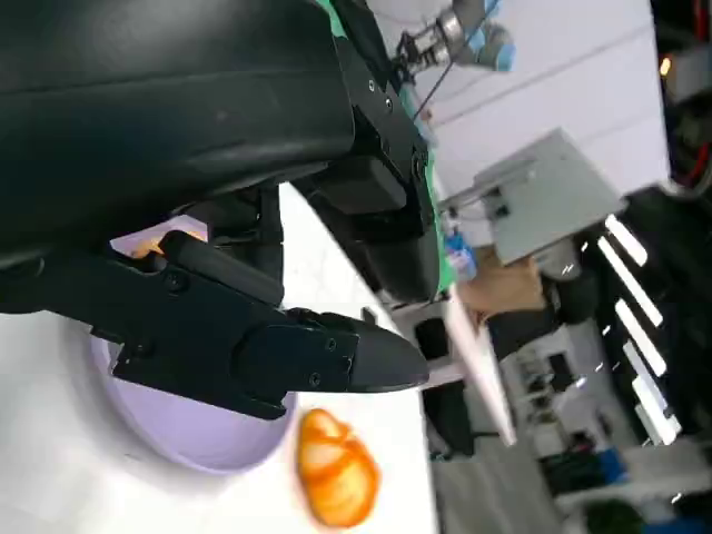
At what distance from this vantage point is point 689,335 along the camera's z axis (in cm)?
447.1

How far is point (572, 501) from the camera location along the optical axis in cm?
477.2

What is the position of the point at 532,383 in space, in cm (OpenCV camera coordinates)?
(203.3, 137.5, 520.8)

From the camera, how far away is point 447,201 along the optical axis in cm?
148.9

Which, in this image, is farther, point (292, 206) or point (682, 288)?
point (682, 288)

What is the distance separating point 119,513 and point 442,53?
1218mm

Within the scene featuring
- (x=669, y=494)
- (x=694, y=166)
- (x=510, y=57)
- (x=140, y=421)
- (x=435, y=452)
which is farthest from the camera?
(x=669, y=494)

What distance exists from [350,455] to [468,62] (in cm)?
120.3

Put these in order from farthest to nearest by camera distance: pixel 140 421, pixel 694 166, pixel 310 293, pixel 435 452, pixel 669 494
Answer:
pixel 669 494 > pixel 694 166 > pixel 435 452 > pixel 310 293 > pixel 140 421

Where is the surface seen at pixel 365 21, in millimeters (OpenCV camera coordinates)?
(9, -617, 1083)

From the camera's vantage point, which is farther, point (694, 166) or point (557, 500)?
point (557, 500)

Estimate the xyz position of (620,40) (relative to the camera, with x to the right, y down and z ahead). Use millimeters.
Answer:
(1079, -957, 1808)

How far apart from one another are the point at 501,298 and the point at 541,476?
4.940m

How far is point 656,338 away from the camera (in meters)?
4.694

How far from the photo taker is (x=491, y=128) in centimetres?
206.9

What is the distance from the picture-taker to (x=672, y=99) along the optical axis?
3544mm

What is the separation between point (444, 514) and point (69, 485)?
7.838 ft

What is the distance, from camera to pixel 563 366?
16.736ft

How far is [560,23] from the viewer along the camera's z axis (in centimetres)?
180.7

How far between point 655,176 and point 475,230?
89.3cm

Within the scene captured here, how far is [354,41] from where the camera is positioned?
938 millimetres

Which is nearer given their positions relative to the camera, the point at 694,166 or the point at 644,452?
the point at 694,166

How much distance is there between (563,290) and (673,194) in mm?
3138
